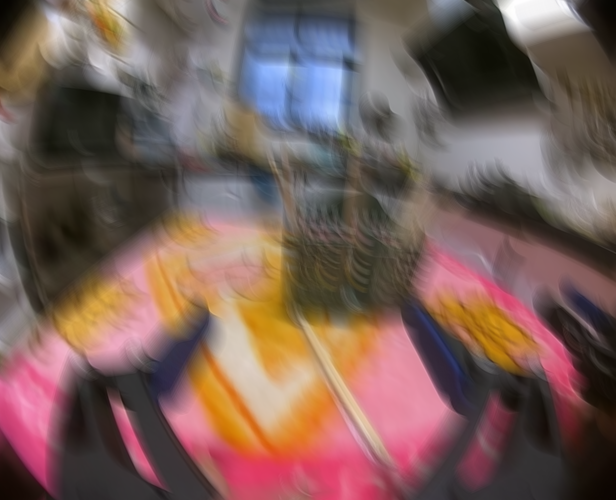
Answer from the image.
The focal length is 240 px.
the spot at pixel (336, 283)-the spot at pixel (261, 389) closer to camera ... spot at pixel (261, 389)
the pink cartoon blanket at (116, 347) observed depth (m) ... 0.171
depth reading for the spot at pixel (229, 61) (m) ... 1.608
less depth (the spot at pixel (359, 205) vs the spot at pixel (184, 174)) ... spot at pixel (359, 205)
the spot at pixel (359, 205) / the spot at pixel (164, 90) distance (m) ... 1.972
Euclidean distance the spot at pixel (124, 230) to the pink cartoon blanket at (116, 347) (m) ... 1.086
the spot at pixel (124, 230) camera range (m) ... 0.946
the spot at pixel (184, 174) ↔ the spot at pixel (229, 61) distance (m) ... 1.233
